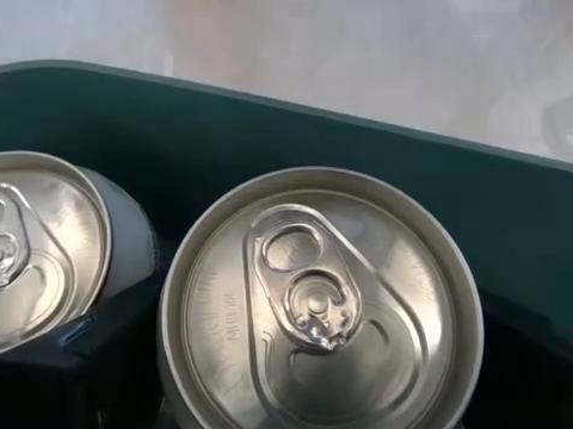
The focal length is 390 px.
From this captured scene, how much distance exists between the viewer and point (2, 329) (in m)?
0.071

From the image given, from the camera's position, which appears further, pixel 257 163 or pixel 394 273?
pixel 257 163

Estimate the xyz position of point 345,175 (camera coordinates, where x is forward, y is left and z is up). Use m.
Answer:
(0.086, -0.013, 0.008)

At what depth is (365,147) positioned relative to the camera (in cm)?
11.2

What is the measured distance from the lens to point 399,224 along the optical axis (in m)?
0.083

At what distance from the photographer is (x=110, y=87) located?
11.2 centimetres

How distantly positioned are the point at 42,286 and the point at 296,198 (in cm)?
5.6

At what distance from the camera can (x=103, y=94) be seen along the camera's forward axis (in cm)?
11.4

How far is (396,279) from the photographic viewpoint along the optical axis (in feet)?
0.256

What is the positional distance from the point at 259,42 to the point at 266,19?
0.076 feet

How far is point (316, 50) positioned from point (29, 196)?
240 mm

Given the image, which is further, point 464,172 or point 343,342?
point 464,172

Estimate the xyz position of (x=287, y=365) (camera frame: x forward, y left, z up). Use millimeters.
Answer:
(72, 0, -28)

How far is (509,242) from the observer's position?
0.130m

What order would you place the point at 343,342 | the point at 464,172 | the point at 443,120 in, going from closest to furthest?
the point at 343,342 < the point at 464,172 < the point at 443,120

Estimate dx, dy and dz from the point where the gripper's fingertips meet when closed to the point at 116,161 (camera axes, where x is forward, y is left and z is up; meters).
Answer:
(0.024, 0.062, 0.039)

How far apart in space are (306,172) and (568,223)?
3.35 inches

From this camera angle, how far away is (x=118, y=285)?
8.0 centimetres

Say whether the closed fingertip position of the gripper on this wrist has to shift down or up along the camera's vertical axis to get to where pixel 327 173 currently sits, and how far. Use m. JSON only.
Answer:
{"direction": "up", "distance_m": 0.029}

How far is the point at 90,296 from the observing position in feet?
0.244

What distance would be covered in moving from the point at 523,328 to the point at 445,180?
5.4cm

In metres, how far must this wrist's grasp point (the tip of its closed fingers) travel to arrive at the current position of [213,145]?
0.051

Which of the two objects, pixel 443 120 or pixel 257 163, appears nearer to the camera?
pixel 257 163

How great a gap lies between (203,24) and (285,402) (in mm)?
281

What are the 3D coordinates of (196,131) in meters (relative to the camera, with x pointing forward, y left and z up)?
(0.120, 0.029, 0.026)

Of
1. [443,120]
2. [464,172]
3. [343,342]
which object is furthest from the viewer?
[443,120]

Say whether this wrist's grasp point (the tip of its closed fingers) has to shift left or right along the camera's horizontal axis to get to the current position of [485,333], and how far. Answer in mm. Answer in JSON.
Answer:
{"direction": "right", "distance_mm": 37}
